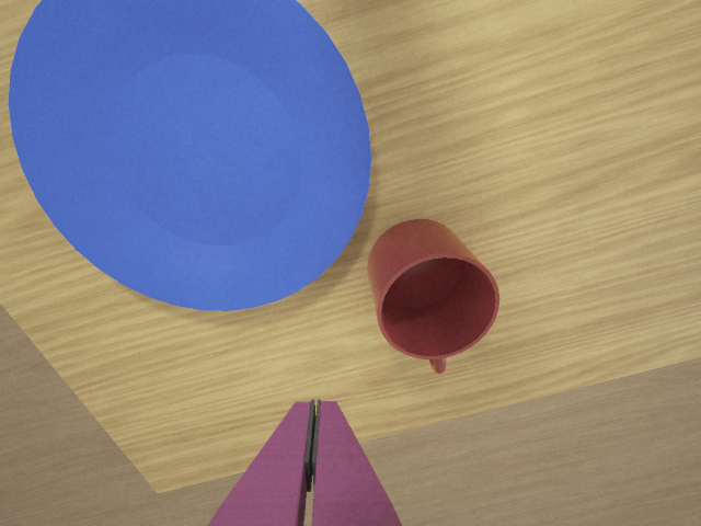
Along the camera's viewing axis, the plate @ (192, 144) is 27 cm out.
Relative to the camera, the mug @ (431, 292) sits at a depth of 34 cm.
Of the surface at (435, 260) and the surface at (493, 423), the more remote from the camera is the surface at (493, 423).
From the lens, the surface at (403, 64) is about 26 cm away.
